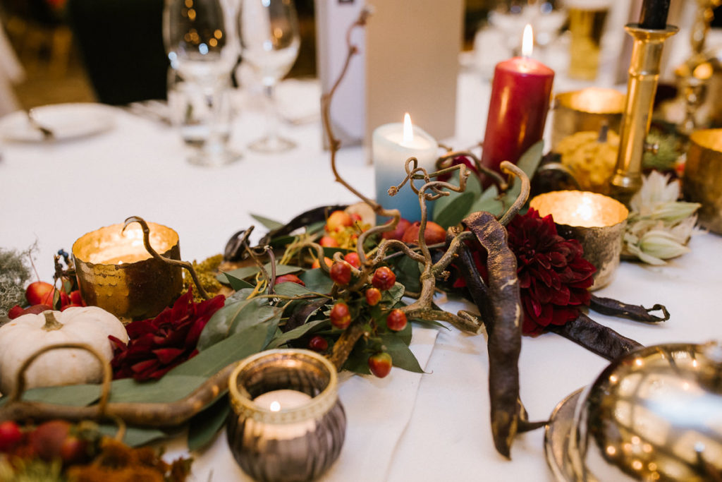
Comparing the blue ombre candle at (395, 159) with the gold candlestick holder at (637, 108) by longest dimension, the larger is the gold candlestick holder.
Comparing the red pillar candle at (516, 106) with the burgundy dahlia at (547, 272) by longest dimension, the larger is the red pillar candle.
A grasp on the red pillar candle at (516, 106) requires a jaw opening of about 2.1 inches.
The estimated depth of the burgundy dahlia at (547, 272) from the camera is 24.7 inches.
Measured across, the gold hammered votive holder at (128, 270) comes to 3.3 inches.
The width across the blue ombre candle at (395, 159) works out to 2.1 inches.
